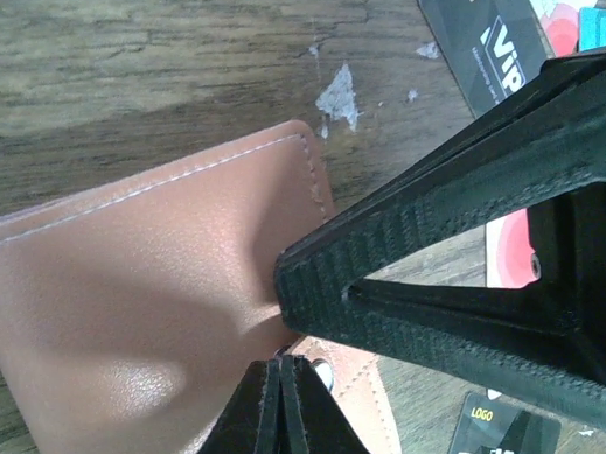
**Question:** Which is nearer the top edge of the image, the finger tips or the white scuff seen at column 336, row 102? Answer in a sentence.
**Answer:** The white scuff seen at column 336, row 102 is nearer the top of the image than the finger tips.

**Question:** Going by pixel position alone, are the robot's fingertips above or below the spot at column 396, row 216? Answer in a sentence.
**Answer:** The robot's fingertips appear below the spot at column 396, row 216 in the photo.

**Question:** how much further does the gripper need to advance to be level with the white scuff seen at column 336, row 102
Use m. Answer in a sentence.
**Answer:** The fingertips would draw even with the white scuff seen at column 336, row 102 after a forward move of 0.062 m.

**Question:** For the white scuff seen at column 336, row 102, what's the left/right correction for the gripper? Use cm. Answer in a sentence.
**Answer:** With respect to the gripper tips, the lateral displacement of the white scuff seen at column 336, row 102 is 1.6 cm to the right.

